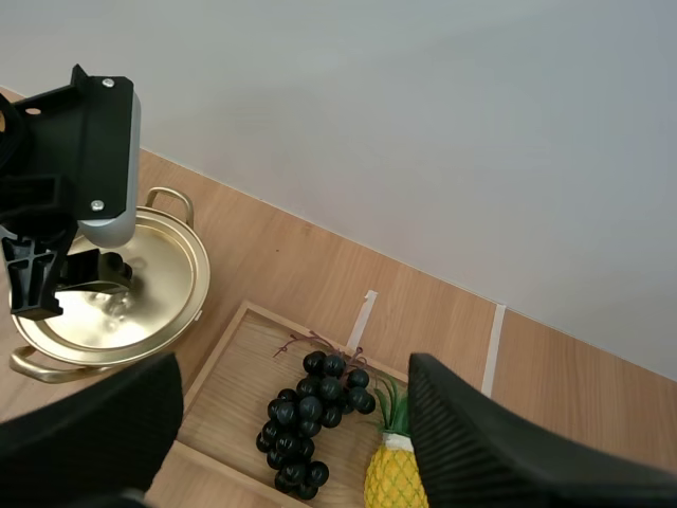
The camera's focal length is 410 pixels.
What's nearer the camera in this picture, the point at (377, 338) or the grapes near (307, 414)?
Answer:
The grapes near (307, 414).
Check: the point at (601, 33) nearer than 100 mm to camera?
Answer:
Nope.
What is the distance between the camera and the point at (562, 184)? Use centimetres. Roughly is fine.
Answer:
About 36 cm.
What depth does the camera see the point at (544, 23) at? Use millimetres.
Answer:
About 271 mm.
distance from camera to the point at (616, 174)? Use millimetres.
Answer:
About 337 mm.
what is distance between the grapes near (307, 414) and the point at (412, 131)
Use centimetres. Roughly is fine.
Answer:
About 27 cm.
